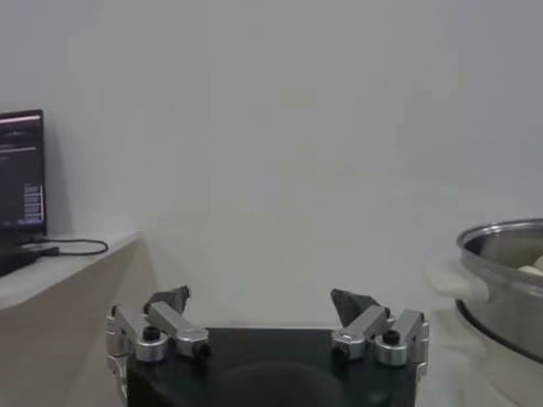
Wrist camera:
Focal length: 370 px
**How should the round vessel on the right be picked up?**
It should be held by its side handle and kept level so that its contents do not spill.

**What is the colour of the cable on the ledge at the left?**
The cable is black.

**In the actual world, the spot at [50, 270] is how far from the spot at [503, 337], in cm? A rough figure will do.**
54 cm.

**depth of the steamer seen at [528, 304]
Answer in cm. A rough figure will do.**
32 cm.

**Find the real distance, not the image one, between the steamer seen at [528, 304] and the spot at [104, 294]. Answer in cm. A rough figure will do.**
73 cm.

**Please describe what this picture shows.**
The picture shows a robotic gripper with two open metal fingers facing a plain wall, with part of a screen on a ledge to the left and a metal pot-like vessel to the right.

